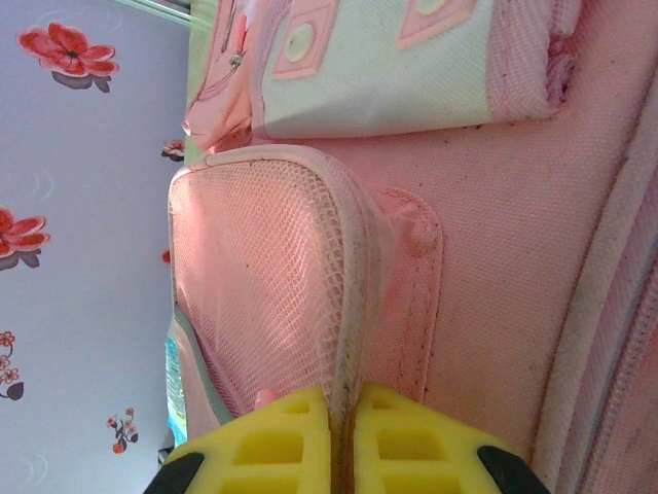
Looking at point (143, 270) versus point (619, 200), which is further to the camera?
point (143, 270)

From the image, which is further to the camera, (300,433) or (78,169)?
(78,169)

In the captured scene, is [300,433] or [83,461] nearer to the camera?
[300,433]

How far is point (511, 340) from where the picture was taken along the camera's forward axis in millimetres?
96

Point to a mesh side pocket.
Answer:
(268, 298)

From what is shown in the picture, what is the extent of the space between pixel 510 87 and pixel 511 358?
63 mm

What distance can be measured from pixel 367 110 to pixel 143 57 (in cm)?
64.6

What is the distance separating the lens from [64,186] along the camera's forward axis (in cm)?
57.0

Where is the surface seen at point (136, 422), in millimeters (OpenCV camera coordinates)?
(-313, 279, 634)

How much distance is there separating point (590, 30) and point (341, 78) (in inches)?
2.67

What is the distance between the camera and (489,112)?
9.4 cm

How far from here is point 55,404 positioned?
570 mm

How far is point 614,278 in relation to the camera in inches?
3.23

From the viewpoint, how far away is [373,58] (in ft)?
0.383

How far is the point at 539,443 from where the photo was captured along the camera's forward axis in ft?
0.306

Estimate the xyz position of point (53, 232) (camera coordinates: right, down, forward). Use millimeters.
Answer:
(-396, -22, 564)

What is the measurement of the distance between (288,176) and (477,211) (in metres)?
0.050

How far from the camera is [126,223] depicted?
2.035ft
